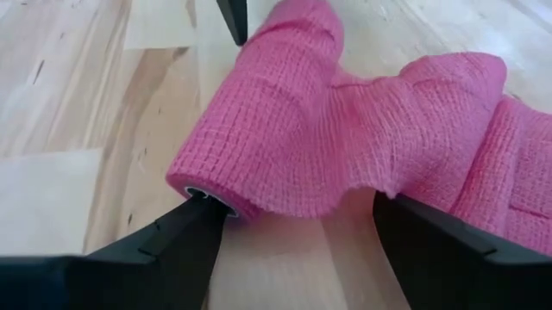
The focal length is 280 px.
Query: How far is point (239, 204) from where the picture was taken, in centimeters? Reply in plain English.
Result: Point (239, 204) sits 8.6 cm from the camera.
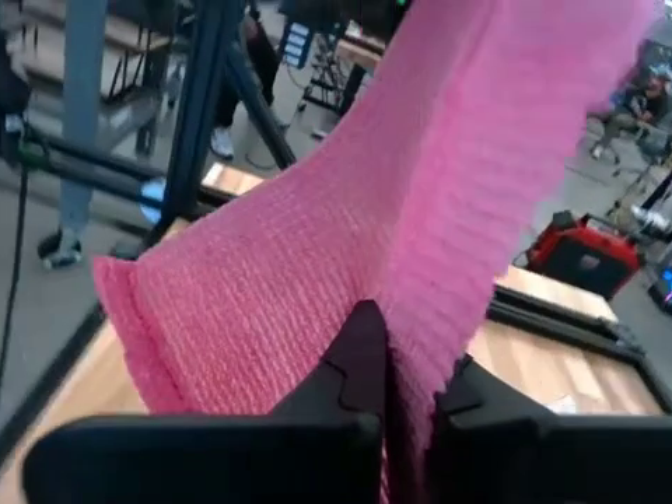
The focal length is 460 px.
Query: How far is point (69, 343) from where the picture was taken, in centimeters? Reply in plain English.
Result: Point (69, 343) sits 41.0 cm from the camera.
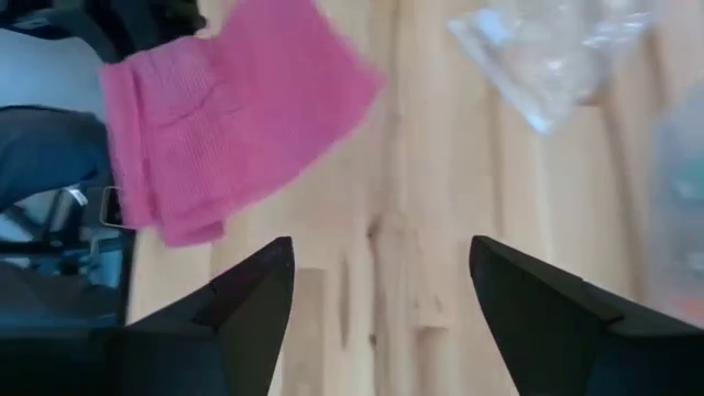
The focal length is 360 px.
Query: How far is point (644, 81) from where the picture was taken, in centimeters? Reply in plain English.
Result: Point (644, 81) sits 36.1 cm from the camera.
